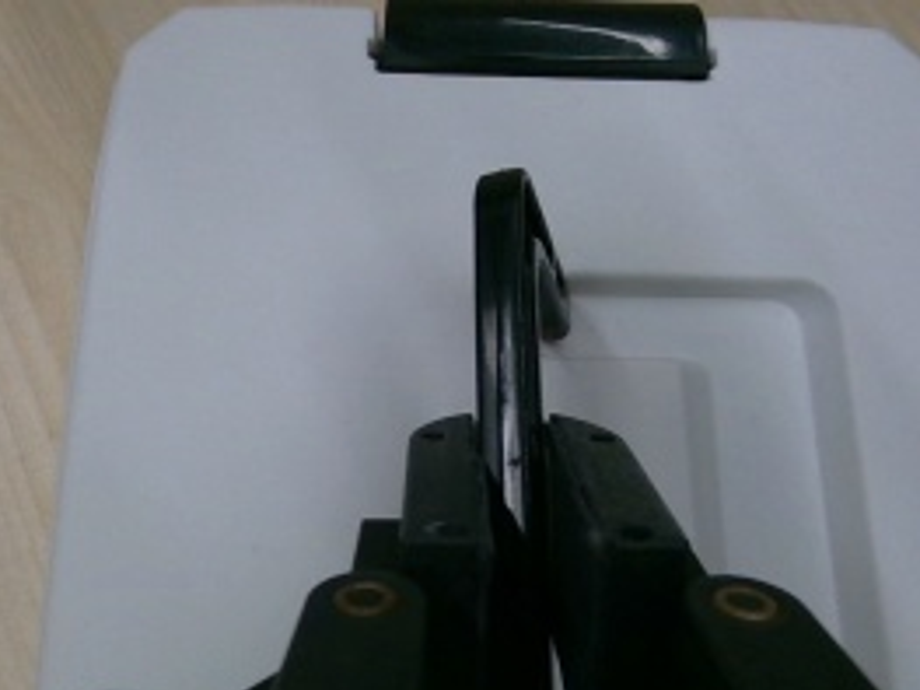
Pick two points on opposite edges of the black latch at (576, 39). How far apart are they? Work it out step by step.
Physical span ≈ 6.6 cm
Opposite edges: (380, 33), (708, 43)
Span in pixels = √((708 − 380)² + (43 − 33)²) = 328 px
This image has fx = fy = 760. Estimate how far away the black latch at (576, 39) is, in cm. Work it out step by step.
Distance from the camera = focal length × physical span / span in pixels = 760 × 6.6 / 328 = 15.3 cm
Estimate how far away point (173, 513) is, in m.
0.132
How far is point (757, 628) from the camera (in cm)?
6.6
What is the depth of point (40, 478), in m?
0.159
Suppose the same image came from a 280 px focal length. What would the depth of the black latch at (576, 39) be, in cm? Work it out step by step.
Distance from the camera = focal length × physical span / span in pixels = 280 × 6.6 / 328 = 5.6 cm
